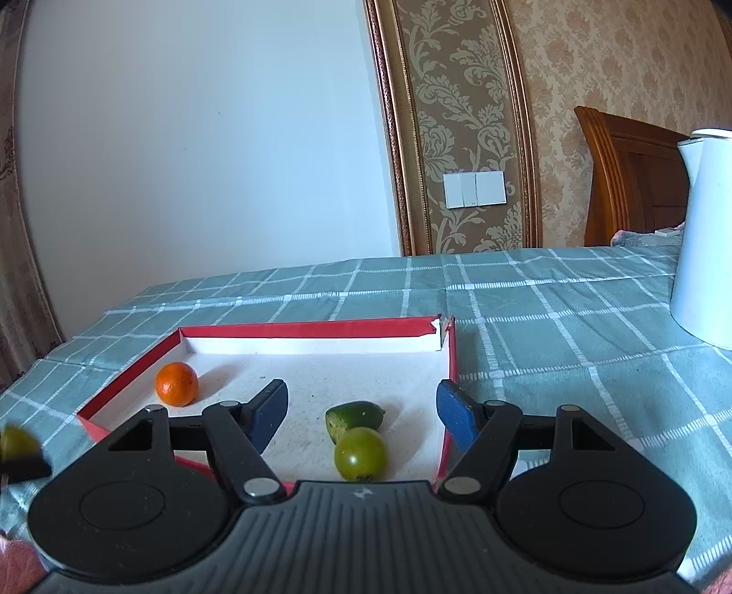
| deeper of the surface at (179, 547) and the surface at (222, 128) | The surface at (222, 128) |
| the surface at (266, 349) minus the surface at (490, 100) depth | -14.8 inches |
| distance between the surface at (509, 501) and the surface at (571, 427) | 1.4 inches |
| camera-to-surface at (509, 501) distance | 2.0 inches |
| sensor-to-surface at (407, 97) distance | 27.9 inches |
